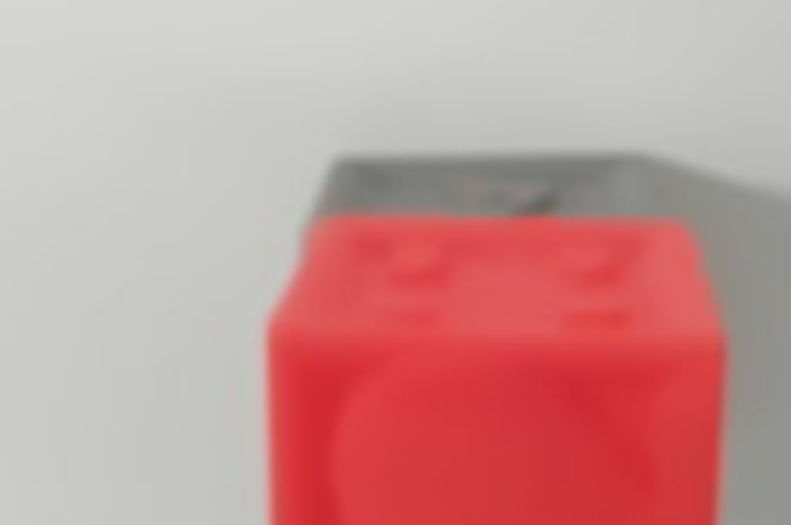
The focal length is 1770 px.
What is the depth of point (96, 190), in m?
0.309
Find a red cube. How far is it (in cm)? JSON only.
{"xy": [491, 383], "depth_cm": 20.6}
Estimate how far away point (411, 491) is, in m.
0.209
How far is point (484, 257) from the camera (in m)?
0.239
